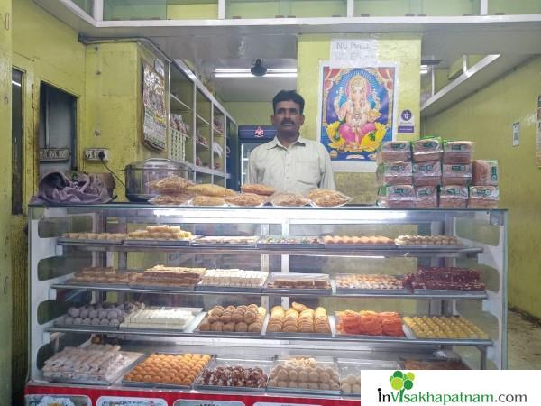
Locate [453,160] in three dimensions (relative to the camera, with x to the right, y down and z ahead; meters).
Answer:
(1.07, -0.25, 2.48)

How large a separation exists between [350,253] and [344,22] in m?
2.30

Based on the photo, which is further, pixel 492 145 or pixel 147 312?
pixel 492 145

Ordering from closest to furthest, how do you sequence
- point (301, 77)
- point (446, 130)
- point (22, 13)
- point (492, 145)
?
point (22, 13), point (301, 77), point (492, 145), point (446, 130)

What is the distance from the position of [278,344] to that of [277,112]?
1834 mm

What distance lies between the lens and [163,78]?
499 centimetres

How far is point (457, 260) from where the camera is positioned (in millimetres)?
2656

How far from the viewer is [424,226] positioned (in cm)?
274

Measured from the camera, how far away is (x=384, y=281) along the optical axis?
2604mm

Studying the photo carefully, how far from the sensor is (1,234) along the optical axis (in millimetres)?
2553

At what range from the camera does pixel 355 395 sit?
2.33 metres

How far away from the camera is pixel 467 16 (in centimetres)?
372

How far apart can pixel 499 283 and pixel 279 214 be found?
1260mm

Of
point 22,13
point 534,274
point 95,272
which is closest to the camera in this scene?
point 95,272

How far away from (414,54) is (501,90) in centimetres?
339

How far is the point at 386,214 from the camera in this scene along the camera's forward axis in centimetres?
241

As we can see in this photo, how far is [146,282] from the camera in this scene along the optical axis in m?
2.61

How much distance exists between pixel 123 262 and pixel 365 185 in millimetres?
2292

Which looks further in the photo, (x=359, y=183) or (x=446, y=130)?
(x=446, y=130)

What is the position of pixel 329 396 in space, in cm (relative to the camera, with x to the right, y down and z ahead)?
(32, 105, 232)

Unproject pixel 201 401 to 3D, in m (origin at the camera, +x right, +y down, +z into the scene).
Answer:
(-0.39, 1.11, 2.38)

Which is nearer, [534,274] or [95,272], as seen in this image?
[95,272]

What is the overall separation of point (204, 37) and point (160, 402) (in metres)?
3.28
